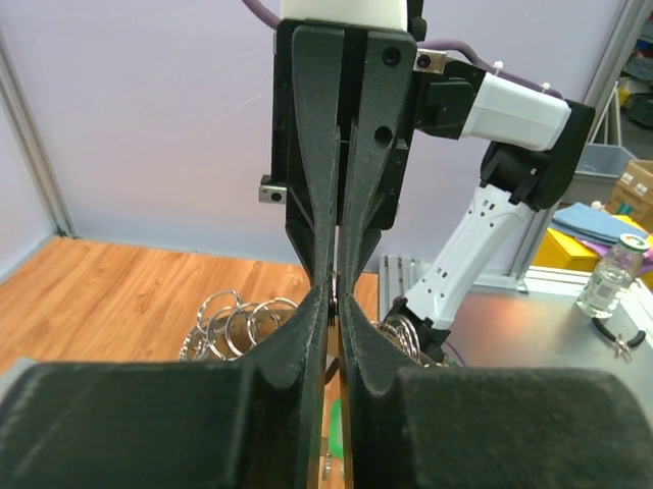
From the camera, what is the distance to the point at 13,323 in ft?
2.179

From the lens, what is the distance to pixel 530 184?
468mm

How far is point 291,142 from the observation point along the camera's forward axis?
0.636ft

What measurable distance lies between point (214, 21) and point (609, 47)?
62.7 centimetres

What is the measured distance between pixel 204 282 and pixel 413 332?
441mm

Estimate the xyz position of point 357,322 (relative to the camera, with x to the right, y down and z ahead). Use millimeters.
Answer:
(7, 20, 108)

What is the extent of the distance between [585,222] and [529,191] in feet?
3.101

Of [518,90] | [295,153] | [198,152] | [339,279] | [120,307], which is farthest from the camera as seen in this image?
[198,152]

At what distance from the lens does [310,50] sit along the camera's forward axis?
0.537ft

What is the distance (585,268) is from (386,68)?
4.076ft

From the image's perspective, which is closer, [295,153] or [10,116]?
[295,153]

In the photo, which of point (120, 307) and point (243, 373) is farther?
point (120, 307)

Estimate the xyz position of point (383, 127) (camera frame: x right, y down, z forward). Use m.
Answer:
(0.022, -0.052, 0.172)

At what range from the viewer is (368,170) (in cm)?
16.8

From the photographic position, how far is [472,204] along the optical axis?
0.519 meters

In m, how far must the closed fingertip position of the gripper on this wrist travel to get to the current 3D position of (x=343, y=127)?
0.078

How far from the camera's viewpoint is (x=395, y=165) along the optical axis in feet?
0.668

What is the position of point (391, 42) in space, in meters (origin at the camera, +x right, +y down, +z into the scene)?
(0.024, -0.085, 0.163)

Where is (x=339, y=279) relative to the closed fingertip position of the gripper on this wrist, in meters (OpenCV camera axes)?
(0.003, -0.006, 0.009)

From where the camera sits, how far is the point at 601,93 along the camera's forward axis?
0.648 metres

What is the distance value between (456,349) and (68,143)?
84.4 cm

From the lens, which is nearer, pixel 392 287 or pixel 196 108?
pixel 196 108

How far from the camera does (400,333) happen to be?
0.544 m

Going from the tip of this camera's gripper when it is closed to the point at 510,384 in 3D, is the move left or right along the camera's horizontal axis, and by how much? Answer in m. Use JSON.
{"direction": "right", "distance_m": 0.016}

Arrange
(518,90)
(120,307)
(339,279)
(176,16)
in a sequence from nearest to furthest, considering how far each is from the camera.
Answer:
1. (339,279)
2. (518,90)
3. (176,16)
4. (120,307)

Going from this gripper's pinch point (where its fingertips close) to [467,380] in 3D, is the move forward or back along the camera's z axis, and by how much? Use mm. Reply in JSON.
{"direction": "back", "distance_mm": 115}

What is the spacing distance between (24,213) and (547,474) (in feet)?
3.340
